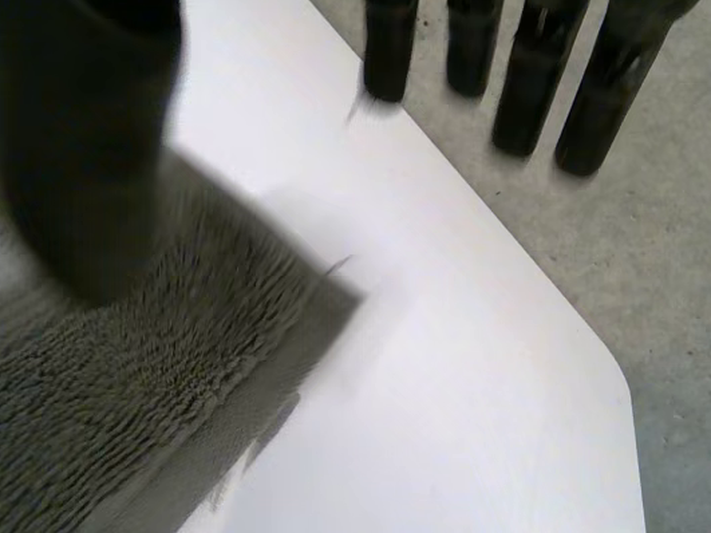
Q: How far does the camera sit from the surface at [360, 36]? In centimetres, please.
A: ~56.7 centimetres
Q: How far into the scene is the surface at [698, 484], counting from the camera? In centimetres, please.
A: ~61.1 centimetres
Q: Determine whether the surface at [316, 52] is positioned at a distance of less than 40 centimetres from the camera. Answer yes or no.
A: no
Q: How far is it from the surface at [316, 52] over to the surface at [608, 395]? In centimetres, please.
A: ~44.0 centimetres
Q: Find the real distance, not the image one, between the surface at [698, 484] and the surface at [360, 36]. In centimetres, please.
A: ~65.0 centimetres
